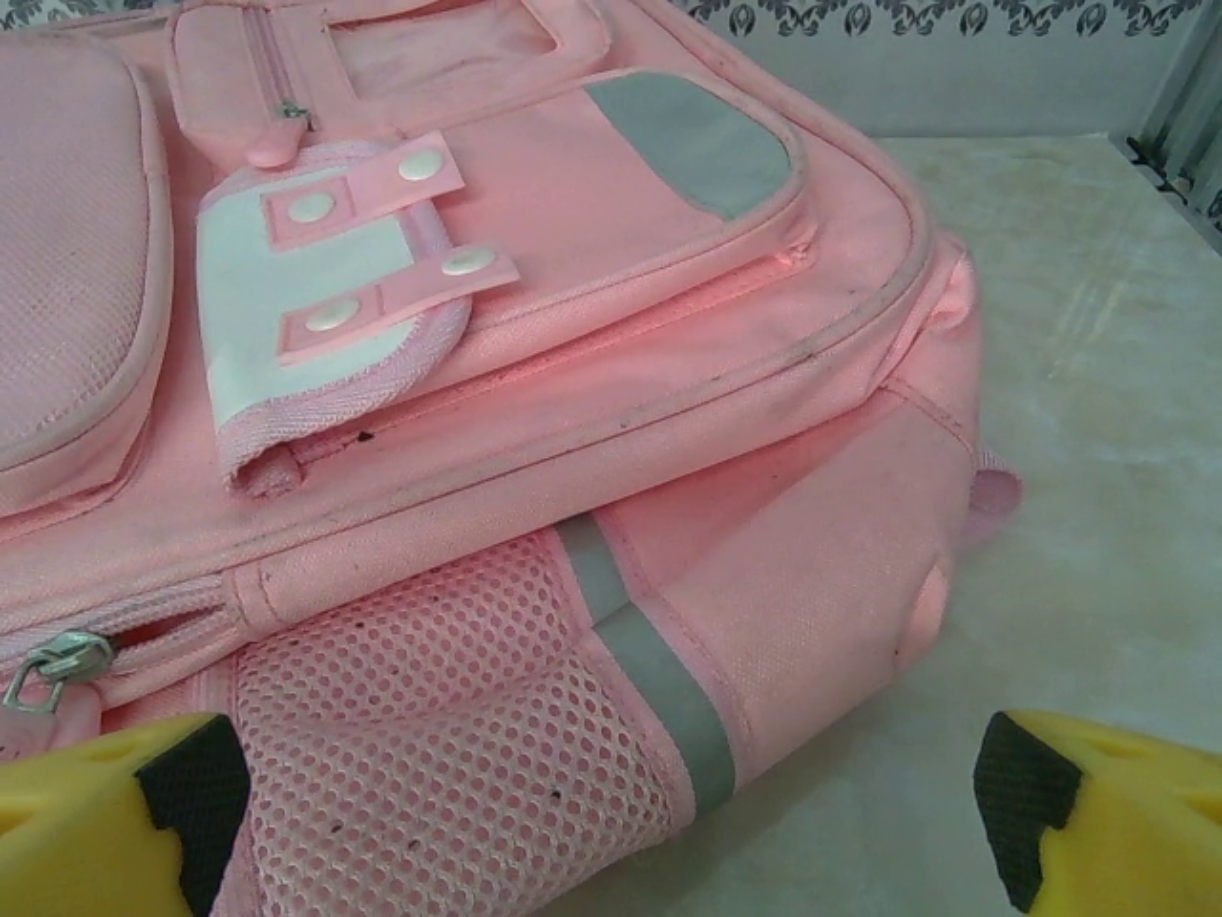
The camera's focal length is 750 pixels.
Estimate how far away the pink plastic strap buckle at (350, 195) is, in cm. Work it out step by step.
Actual span ≈ 5.4 cm
Endpoints: (268, 226), (453, 158)
Span in the image = √((453 − 268)² + (226 − 158)²) = 197 px
Depth = focal length × actual span ÷ span in the image = 750 × 5.4 ÷ 197 = 20.6 cm
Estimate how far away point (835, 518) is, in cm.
16.2
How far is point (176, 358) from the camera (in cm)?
18.1
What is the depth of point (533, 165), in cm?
21.5
